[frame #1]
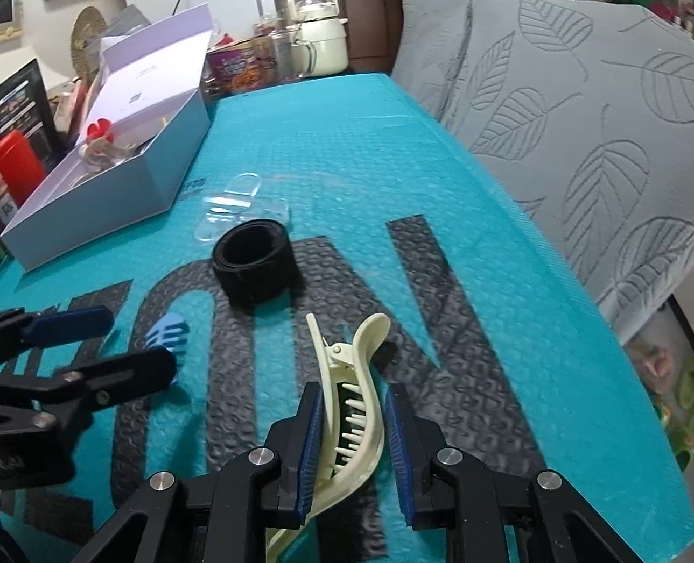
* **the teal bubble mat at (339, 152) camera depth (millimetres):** 273
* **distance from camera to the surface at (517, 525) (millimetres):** 58
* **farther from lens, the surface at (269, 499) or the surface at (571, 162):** surface at (571, 162)
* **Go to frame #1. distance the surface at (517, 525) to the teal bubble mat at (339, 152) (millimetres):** 280
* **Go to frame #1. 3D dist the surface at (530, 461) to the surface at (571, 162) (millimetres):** 289
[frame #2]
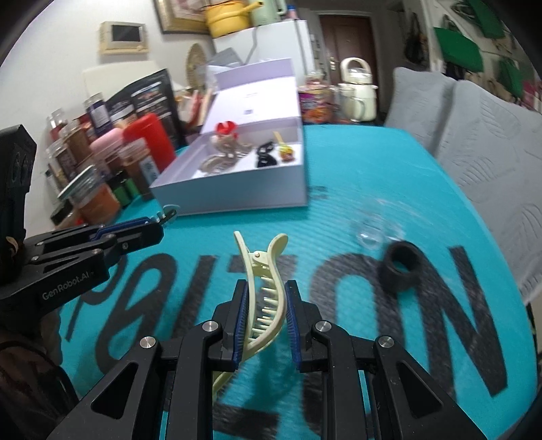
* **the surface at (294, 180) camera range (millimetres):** 239
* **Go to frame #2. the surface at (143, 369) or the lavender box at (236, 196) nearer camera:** surface at (143, 369)
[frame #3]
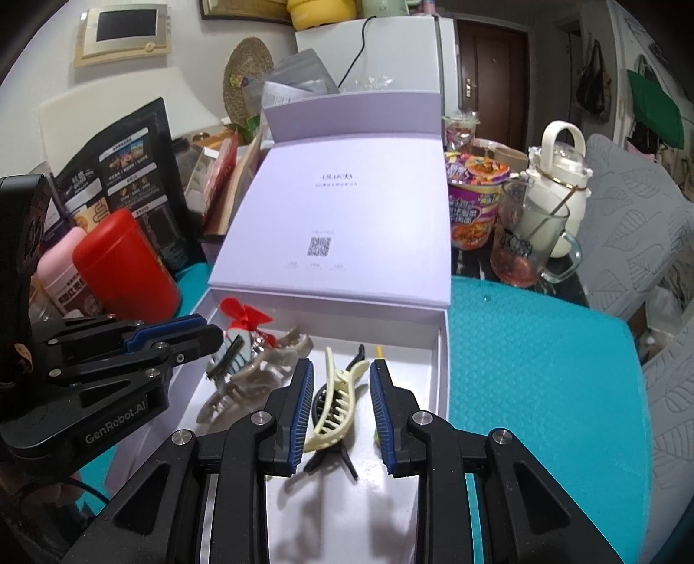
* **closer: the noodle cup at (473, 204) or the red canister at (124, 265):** red canister
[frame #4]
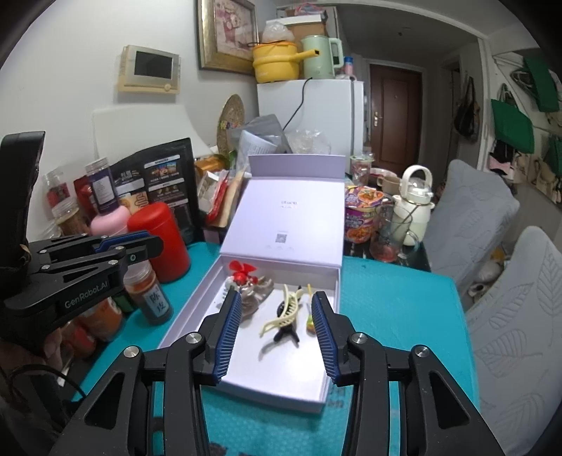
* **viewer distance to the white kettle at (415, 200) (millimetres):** 411
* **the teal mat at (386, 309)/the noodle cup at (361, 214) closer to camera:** teal mat
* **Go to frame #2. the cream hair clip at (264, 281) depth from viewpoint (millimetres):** 113
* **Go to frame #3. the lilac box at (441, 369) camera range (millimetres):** 175
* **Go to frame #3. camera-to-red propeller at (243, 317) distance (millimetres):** 181
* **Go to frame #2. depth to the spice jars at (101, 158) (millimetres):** 370
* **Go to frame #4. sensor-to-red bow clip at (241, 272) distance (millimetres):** 338
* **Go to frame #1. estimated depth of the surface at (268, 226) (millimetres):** 173
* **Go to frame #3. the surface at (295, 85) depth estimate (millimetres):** 352
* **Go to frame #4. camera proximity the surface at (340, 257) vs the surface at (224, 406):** surface at (224, 406)
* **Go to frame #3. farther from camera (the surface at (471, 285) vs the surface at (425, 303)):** surface at (471, 285)
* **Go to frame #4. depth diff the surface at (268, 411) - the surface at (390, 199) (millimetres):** -252
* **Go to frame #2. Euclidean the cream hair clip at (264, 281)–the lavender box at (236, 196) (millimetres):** 172
